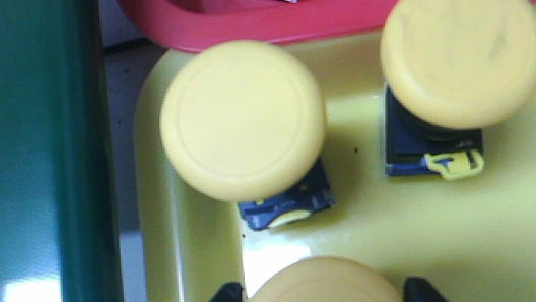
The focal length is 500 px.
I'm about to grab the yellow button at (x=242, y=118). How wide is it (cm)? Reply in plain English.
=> My estimate is 3.8 centimetres.
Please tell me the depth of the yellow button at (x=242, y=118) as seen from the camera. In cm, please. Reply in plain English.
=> Maybe 11.4 centimetres.
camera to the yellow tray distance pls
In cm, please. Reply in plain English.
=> Looks like 18.1 centimetres.
